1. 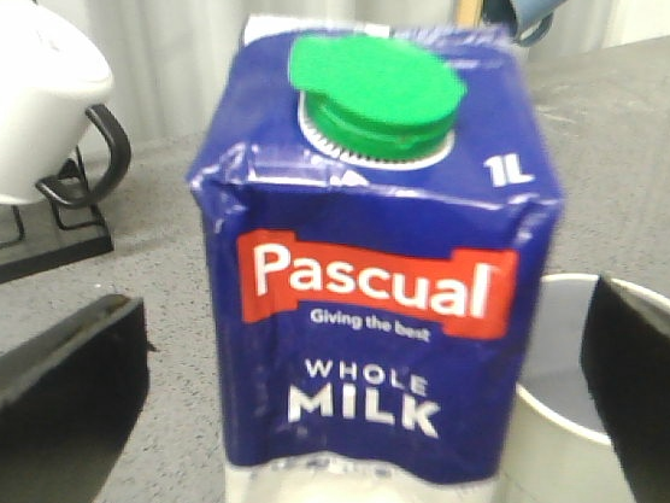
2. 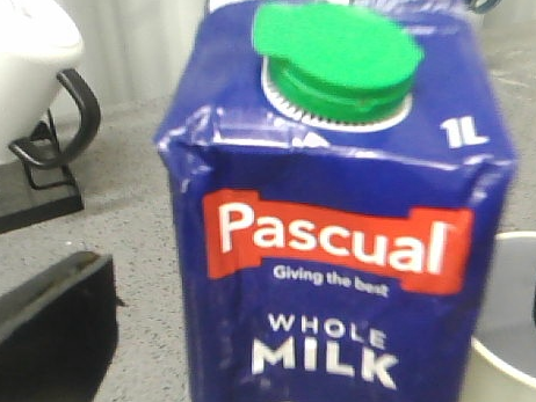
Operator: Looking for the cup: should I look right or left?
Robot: left
